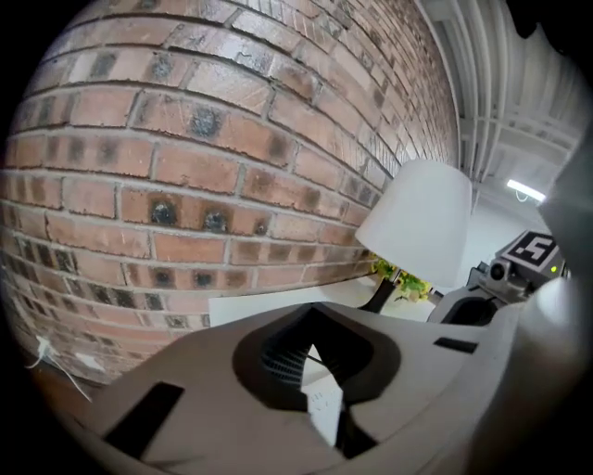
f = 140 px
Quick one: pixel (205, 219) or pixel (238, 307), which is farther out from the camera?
pixel (238, 307)

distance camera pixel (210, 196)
16.9 centimeters

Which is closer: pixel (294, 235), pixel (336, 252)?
pixel (294, 235)

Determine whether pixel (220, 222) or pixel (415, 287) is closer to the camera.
pixel (220, 222)

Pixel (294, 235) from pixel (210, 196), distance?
16.2 centimeters

